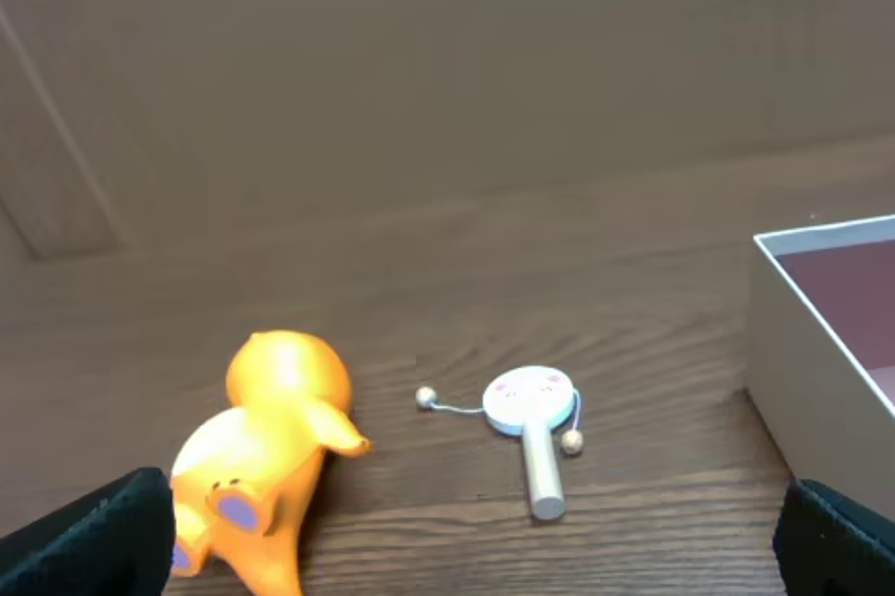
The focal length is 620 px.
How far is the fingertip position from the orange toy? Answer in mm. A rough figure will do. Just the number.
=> 178
